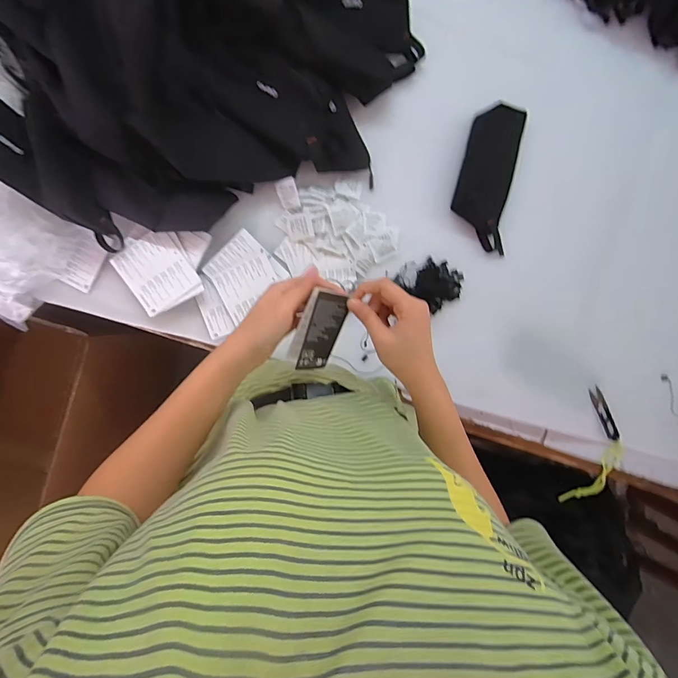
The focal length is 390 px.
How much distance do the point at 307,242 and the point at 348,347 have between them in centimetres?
18.2

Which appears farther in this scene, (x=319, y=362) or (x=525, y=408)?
(x=525, y=408)

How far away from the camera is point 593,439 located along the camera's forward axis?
0.657 metres

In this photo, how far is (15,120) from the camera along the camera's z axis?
0.490 meters

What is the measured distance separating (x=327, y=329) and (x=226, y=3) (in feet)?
1.318

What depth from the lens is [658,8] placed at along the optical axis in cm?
60.7

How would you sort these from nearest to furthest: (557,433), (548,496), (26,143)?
(26,143) → (557,433) → (548,496)

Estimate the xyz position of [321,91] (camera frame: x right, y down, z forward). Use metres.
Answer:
(-0.025, -0.349, 0.551)

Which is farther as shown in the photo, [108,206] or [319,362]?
[108,206]

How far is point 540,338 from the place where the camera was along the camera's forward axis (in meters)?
0.660

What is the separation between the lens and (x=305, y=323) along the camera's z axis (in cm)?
41.3

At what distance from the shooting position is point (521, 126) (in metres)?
0.609

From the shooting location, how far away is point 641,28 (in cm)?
63.2

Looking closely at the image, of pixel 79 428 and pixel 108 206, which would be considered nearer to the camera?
pixel 108 206

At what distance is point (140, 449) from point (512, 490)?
0.733m

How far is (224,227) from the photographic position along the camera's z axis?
58.8cm

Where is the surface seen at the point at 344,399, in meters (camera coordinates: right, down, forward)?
(0.006, 0.069, 0.445)

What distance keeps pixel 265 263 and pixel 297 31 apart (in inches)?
11.91

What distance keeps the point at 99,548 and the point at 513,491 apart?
0.774 m

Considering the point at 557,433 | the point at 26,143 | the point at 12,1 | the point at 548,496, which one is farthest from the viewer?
the point at 548,496

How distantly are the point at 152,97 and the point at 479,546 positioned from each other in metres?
0.550

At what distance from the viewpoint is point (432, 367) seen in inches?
16.38

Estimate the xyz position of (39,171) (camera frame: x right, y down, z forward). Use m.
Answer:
(-0.376, -0.210, 0.491)
